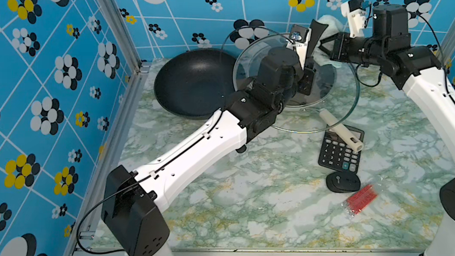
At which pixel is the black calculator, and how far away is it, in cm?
(337, 146), 97.5 cm
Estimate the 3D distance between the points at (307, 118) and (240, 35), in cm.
39.4
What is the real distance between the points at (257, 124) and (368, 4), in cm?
38.1
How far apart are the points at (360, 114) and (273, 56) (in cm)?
62.4
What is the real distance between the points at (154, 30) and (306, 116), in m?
0.631
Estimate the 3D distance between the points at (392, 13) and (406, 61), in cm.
9.7
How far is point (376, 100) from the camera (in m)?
1.118
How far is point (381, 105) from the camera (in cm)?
110.3
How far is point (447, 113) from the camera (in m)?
0.515
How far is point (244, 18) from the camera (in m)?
1.116
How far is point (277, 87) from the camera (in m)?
0.564
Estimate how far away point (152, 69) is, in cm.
122.0
